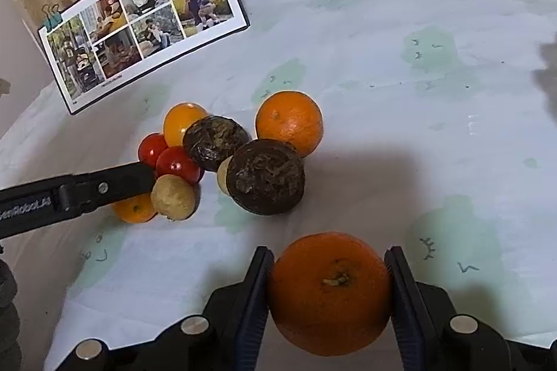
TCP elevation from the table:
23 mm
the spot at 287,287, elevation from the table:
49 mm
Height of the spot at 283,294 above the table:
48 mm
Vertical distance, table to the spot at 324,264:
51 mm
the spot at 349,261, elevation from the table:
49 mm
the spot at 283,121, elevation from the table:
27 mm
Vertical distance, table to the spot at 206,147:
24 mm
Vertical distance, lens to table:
135 mm
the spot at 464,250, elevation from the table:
0 mm
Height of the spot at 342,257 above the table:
50 mm
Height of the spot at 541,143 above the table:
0 mm
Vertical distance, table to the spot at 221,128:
27 mm
